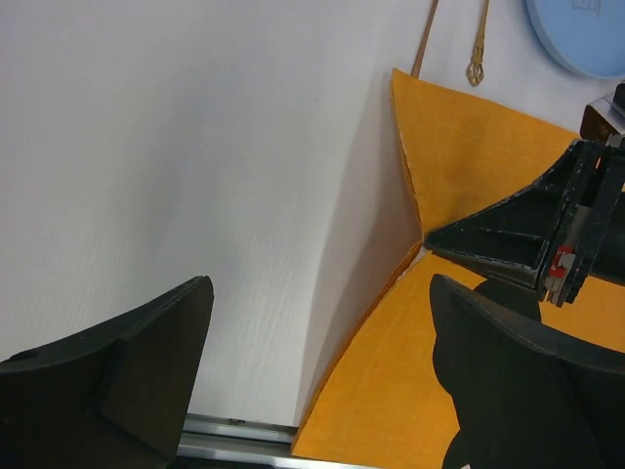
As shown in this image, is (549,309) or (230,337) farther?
(549,309)

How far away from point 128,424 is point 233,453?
297mm

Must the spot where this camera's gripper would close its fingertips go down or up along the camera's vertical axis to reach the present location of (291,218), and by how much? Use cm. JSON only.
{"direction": "up", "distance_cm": 3.4}

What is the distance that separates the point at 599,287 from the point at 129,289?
512mm

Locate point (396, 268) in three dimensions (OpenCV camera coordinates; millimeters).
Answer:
(78, 32, 376)

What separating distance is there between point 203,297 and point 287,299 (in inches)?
8.43

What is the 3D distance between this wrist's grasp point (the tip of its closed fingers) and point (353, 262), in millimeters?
219

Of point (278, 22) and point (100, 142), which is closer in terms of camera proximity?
point (100, 142)

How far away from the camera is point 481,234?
26.7cm

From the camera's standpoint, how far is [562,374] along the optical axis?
67 millimetres

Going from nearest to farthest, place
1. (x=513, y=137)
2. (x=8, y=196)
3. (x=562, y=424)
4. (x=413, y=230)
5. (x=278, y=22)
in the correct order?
(x=562, y=424) → (x=8, y=196) → (x=278, y=22) → (x=413, y=230) → (x=513, y=137)

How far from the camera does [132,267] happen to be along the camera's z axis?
31.2 centimetres

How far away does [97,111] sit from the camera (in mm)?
301

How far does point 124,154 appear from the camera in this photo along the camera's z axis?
1.008ft

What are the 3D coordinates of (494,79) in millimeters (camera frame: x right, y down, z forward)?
(189, -166, 403)

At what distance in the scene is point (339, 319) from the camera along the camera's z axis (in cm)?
36.4

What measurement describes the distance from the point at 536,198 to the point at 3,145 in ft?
1.27

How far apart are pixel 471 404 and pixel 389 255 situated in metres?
0.27

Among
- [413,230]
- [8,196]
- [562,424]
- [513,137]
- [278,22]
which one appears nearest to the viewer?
[562,424]

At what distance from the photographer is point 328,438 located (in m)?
0.36

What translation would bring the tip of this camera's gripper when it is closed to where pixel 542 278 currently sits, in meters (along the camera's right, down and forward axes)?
(0.138, 0.008, 0.085)

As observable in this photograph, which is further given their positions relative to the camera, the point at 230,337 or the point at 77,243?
the point at 230,337

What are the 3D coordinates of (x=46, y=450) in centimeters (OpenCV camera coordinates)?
(-4.6, 3.7, 6.5)

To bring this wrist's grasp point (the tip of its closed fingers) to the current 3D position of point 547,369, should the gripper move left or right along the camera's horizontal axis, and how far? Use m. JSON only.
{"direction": "right", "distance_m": 0.042}

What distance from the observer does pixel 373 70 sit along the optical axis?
1.193 ft

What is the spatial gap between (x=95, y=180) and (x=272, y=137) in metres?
0.15

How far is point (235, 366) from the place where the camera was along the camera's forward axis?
33.9 centimetres
